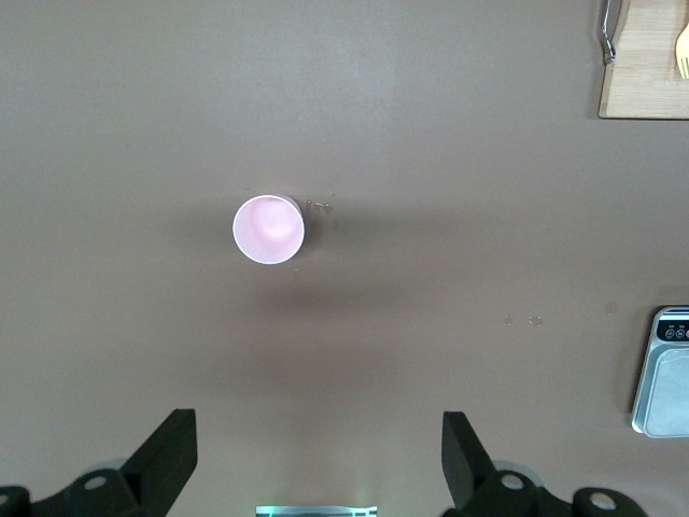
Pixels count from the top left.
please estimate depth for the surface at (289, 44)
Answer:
470 millimeters
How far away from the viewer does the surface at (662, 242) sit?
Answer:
555 millimeters
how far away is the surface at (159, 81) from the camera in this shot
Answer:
476 millimeters
